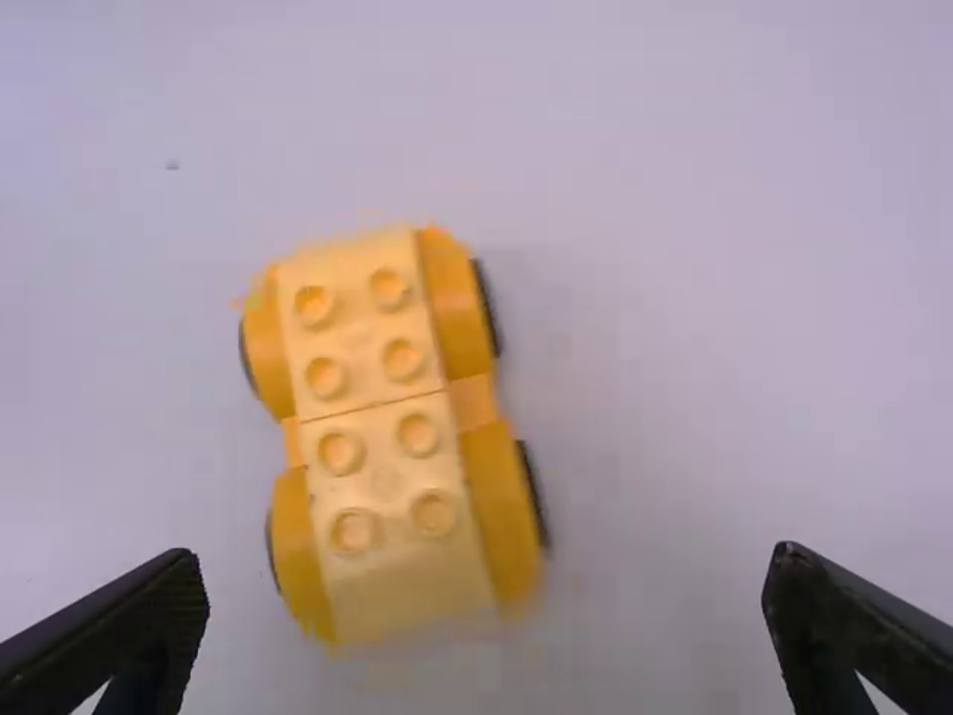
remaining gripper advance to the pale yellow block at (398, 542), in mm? 16
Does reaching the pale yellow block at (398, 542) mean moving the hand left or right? left
